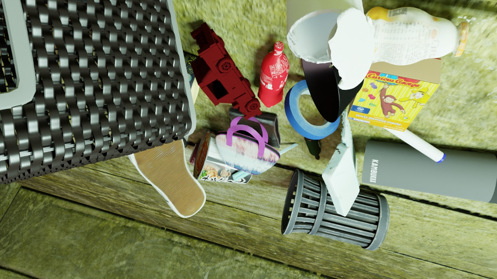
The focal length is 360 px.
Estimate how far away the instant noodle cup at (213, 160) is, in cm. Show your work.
Edges: (204, 134), (247, 183)
Physical span ~ 15.5 cm
Span in pixels = sqrt((247 - 204)**2 + (183 - 134)**2) = 65 px
Distance from the camera = focal length * physical span / span in pixels = 360 * 15.5 / 65 = 85.8 cm
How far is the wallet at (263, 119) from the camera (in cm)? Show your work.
Edges: (228, 109), (280, 140)
Physical span ~ 12.6 cm
Span in pixels = sqrt((280 - 228)**2 + (140 - 109)**2) = 61 px
Distance from the camera = focal length * physical span / span in pixels = 360 * 12.6 / 61 = 74.4 cm
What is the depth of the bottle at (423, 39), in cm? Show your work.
Edges: (373, 35), (467, 37)
Physical span ~ 10.4 cm
Span in pixels = sqrt((467 - 373)**2 + (37 - 35)**2) = 94 px
Distance from the camera = focal length * physical span / span in pixels = 360 * 10.4 / 94 = 39.8 cm
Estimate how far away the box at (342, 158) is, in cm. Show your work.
Edges: (346, 110), (344, 216)
Physical span ~ 19.5 cm
Span in pixels = sqrt((346 - 344)**2 + (216 - 110)**2) = 106 px
Distance from the camera = focal length * physical span / span in pixels = 360 * 19.5 / 106 = 66.2 cm
